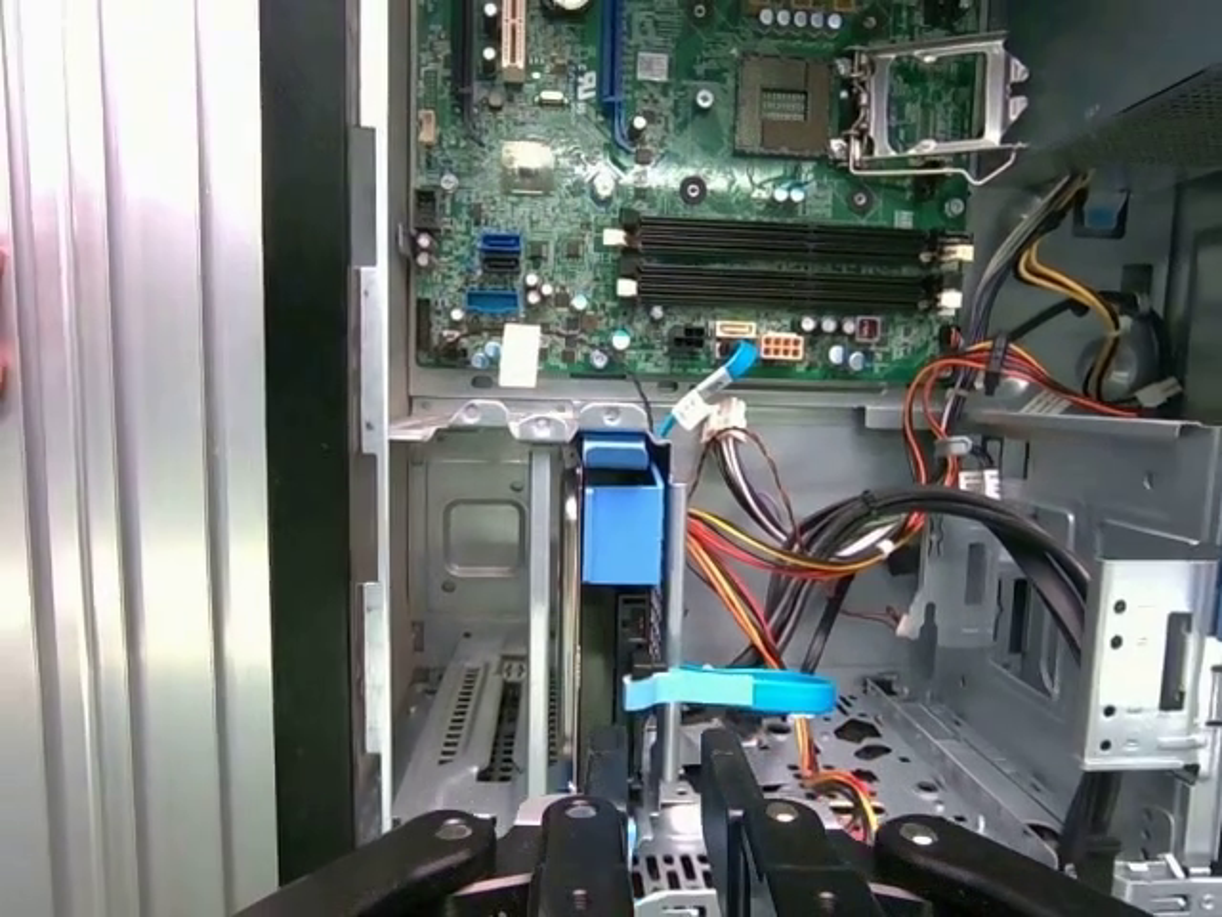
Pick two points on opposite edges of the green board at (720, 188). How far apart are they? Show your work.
True span: about 24.1 cm
Endpoints: (417, 188), (965, 188)
Apparent span = 965 - 417 = 548 px
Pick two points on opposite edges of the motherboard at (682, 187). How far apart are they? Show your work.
True span: about 24.4 cm
Endpoints: (414, 183), (965, 193)
Apparent span = sqrt((965 - 414)^2 + (193 - 183)^2) = 551 px
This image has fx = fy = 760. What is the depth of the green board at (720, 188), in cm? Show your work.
Depth = focal length * true span / apparent span = 760 * 24.1 / 548 = 33.4 cm
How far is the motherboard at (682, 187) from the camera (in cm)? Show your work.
Depth = focal length * true span / apparent span = 760 * 24.4 / 551 = 33.7 cm
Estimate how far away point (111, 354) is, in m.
0.336
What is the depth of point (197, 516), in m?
0.346
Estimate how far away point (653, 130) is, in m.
0.327
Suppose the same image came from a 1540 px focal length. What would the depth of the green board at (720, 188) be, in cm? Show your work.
Depth = focal length * true span / apparent span = 1540 * 24.1 / 548 = 67.7 cm
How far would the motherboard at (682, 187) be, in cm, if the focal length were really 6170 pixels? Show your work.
Depth = focal length * true span / apparent span = 6170 * 24.4 / 551 = 273.2 cm
